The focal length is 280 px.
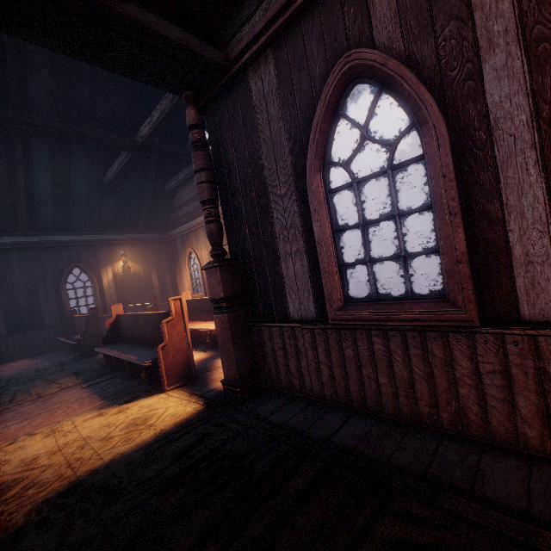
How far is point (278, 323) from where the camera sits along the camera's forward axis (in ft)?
10.6

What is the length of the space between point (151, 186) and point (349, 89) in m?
10.9

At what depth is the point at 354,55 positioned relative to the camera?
220cm

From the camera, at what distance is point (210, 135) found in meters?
3.72

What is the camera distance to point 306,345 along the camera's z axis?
2.99 metres

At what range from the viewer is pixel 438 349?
209 centimetres

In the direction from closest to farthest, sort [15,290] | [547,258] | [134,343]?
1. [547,258]
2. [134,343]
3. [15,290]

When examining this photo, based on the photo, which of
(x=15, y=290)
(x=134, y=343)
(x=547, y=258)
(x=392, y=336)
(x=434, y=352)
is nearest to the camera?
(x=547, y=258)

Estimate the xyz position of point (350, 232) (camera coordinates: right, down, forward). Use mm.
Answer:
(1644, -930, 6012)

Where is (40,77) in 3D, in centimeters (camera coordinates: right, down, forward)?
(-649, -549, 762)

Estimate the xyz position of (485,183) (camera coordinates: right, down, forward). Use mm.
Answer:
(1377, -600, 1803)

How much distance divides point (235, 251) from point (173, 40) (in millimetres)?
2250

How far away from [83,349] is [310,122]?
26.3ft

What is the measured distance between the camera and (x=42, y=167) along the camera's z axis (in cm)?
892

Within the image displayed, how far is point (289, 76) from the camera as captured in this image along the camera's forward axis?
2.74m

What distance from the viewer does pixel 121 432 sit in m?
2.93

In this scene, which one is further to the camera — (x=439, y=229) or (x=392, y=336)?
(x=392, y=336)

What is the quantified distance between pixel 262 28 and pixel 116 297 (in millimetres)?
11453

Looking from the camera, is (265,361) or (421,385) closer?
(421,385)

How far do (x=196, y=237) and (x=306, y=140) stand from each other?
9732 millimetres

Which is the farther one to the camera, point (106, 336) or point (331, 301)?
point (106, 336)

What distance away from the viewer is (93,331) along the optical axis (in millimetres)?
7586

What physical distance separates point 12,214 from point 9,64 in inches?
177
